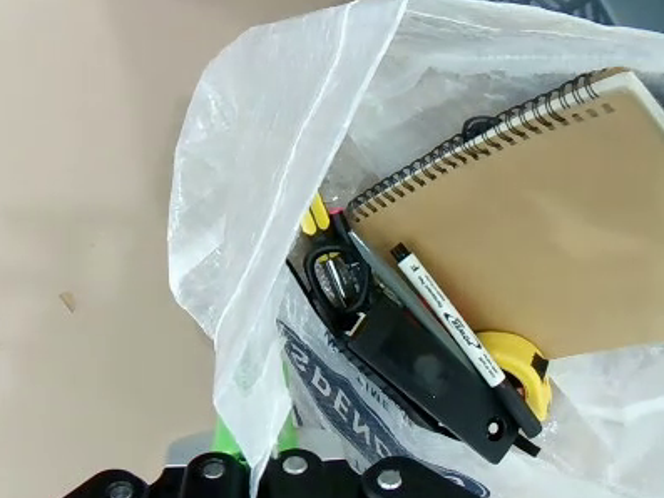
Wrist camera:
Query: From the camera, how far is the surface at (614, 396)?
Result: 33.2 cm
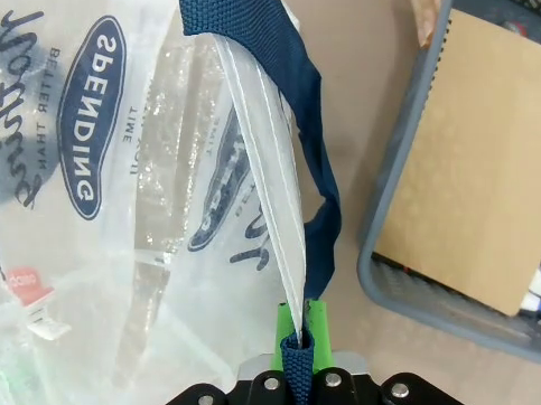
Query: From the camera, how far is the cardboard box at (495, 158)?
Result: 28.0 cm
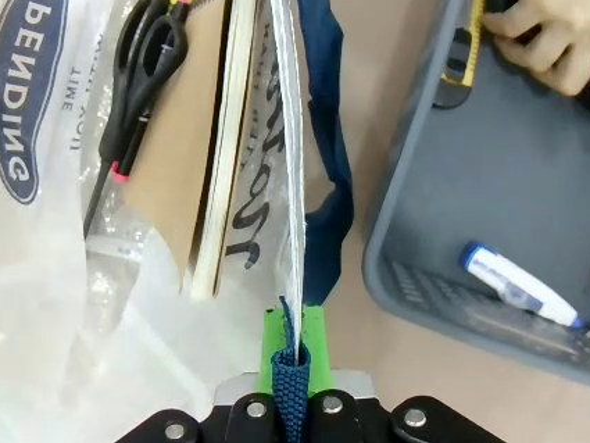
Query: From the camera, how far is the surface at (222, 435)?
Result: 9.5 cm
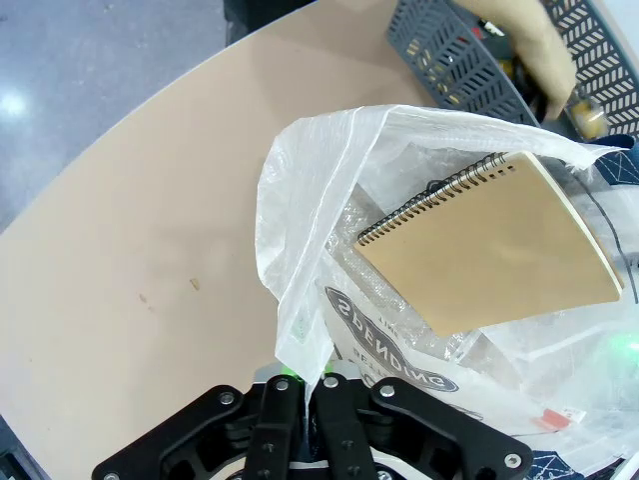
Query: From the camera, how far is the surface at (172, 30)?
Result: 118.5 cm
